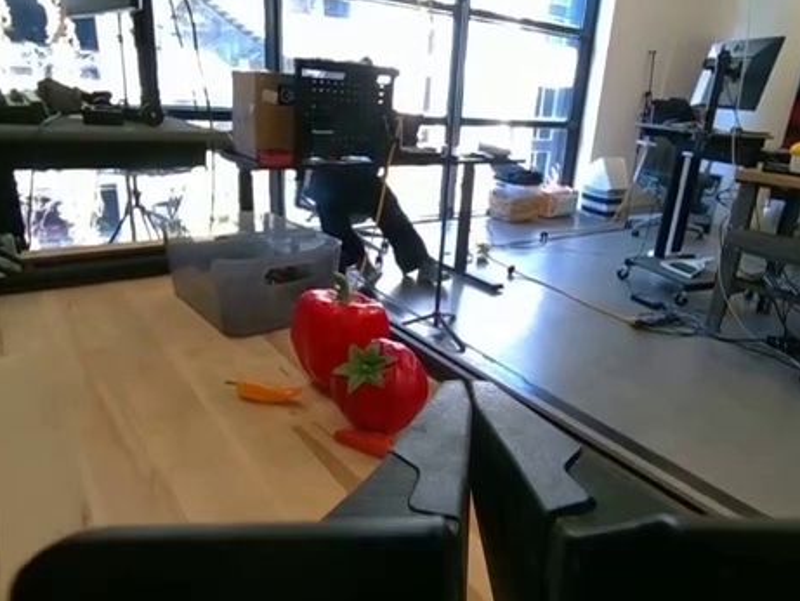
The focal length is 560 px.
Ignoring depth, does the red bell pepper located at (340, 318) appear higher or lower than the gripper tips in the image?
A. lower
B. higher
B
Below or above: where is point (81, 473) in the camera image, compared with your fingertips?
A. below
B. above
A
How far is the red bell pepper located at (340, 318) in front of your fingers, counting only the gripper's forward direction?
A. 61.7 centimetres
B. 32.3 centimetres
B
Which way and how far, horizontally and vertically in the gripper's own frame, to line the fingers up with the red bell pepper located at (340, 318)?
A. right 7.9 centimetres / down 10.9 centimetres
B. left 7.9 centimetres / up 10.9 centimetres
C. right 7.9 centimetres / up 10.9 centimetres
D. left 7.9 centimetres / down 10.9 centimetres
D
